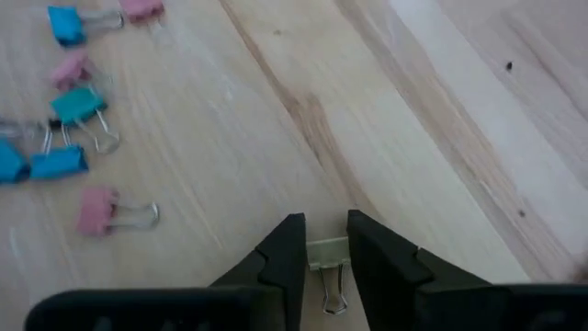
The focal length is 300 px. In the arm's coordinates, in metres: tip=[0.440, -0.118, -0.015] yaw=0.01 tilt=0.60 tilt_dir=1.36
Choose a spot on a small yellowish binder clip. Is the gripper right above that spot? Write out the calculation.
Small yellowish binder clip: pixel (327, 255)
Going straight down, the gripper lands at: (323, 220)
Gap right in the image ≈ -0.001 m
Gap up in the image ≈ -0.012 m
Image right, in the arm's axes = (cos(yaw), sin(yaw)) = (cos(0.01), sin(0.01)) = (1.000, 0.010)
Image up, in the arm's axes = (-sin(yaw), cos(yaw)) = (-0.010, 1.000)
Move = gap right · image right + gap up · image up = -0.001 · (1.000, 0.010) + (-0.012) · (-0.010, 1.000) = (-0.001, -0.012) m
Goal = tip + move = (0.440, -0.118) + (-0.001, -0.012) = (0.439, -0.130) m
Distance to move = √((-0.001)² + (-0.012)²) = 0.012 m
Lined up (within 0.02 m)? 0.012 < 0.02, so yes
